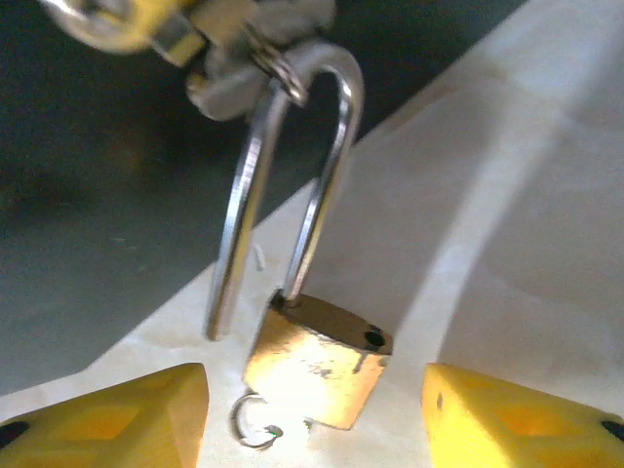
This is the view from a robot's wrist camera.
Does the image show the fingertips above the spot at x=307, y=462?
Yes.
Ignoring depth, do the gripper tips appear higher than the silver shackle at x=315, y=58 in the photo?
No.
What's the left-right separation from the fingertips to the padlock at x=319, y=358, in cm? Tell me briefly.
Best guess: 0.1 centimetres to the right.
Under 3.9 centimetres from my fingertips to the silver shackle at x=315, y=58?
no
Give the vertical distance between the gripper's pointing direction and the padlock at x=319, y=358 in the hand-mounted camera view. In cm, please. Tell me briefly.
Target offset 0.8 centimetres up.
